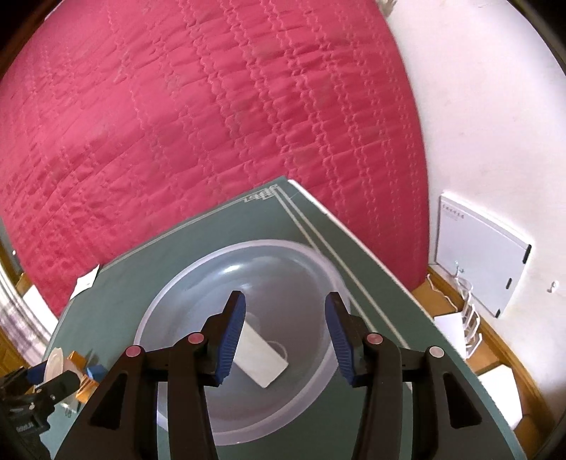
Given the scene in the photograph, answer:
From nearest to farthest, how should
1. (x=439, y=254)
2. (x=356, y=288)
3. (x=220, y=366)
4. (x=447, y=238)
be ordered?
1. (x=220, y=366)
2. (x=356, y=288)
3. (x=447, y=238)
4. (x=439, y=254)

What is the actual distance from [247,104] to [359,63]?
339 mm

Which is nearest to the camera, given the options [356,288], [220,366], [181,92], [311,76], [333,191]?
[220,366]

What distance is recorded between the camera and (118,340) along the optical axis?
9.29 inches

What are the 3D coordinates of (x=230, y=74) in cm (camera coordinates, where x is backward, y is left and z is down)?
(-40.4, 12.7, -39.8)

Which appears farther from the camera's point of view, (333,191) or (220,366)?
(333,191)

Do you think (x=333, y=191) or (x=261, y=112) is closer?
(x=261, y=112)

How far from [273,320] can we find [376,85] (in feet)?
2.121

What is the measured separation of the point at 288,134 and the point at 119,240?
566mm

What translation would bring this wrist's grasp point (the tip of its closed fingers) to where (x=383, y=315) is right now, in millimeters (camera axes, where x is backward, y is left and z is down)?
(-40, -87, 31)

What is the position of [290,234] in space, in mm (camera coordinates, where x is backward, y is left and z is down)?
(-324, -11, -8)

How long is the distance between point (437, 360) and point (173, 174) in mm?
584

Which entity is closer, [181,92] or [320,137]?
[181,92]

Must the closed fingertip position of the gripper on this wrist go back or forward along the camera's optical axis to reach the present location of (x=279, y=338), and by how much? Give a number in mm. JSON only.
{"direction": "forward", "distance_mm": 56}

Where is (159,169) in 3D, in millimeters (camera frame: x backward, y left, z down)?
(-471, 315, -178)

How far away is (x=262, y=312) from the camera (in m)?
0.216

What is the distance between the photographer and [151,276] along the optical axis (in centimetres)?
36.1

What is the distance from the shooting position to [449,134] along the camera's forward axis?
472 millimetres

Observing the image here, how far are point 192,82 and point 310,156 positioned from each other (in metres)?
0.362

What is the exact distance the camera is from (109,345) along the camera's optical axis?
0.751ft

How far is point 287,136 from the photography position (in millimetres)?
505

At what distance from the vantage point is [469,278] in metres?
0.586

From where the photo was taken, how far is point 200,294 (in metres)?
0.255

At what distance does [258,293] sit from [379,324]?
13.4cm

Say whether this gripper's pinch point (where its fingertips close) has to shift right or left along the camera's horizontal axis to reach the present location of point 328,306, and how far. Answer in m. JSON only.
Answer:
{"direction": "right", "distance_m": 0.022}

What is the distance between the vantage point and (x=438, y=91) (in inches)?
16.31

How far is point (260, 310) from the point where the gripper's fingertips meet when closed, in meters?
0.101
